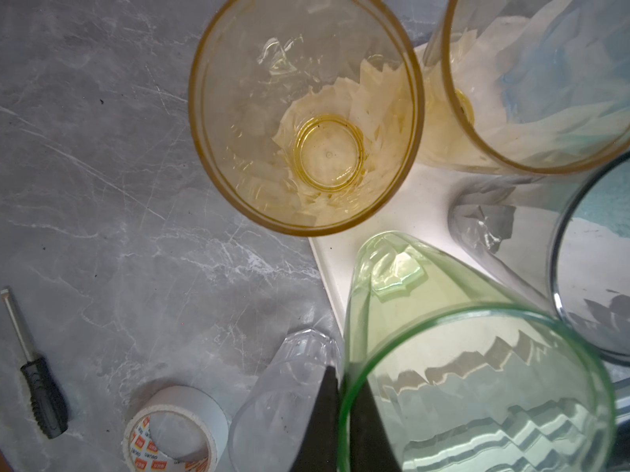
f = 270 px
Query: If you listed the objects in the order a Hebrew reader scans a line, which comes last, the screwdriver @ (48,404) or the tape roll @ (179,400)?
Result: The screwdriver
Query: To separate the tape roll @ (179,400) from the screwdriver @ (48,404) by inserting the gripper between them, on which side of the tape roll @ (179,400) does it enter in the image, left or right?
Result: Left
